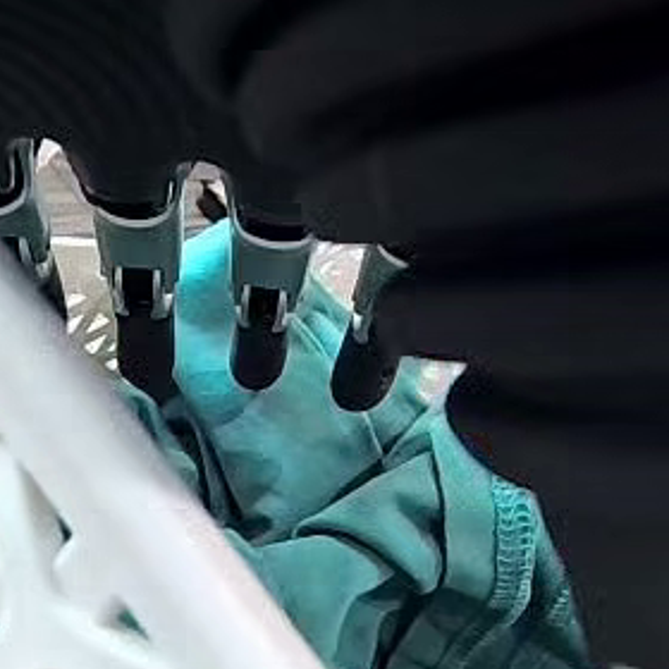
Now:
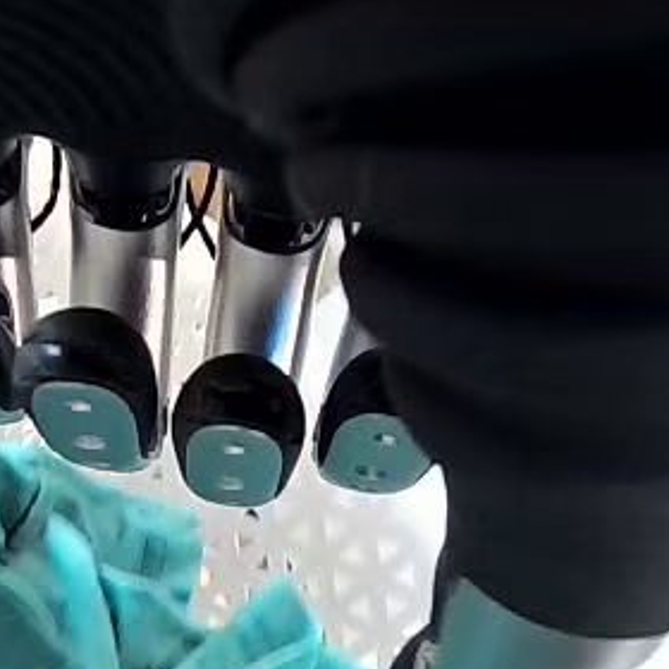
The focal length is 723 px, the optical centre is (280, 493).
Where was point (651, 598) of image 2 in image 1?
on the gripper
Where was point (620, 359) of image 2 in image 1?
on the gripper
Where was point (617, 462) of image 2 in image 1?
on the gripper
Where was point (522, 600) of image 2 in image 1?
on the gripper
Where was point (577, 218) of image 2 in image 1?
on the gripper
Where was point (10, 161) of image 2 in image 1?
on the gripper
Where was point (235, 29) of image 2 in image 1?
on the gripper
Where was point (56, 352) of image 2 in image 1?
moved
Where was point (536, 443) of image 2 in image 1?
on the gripper
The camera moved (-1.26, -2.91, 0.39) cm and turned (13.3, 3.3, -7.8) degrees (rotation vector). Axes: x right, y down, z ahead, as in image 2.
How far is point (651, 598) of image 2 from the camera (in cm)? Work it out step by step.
Match in image 1: it moves with the camera, so can't triangulate
Depth by eye ≈ 6.5 cm
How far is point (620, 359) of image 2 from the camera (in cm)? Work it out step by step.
Match in image 1: it moves with the camera, so can't triangulate
Depth by eye ≈ 5.0 cm
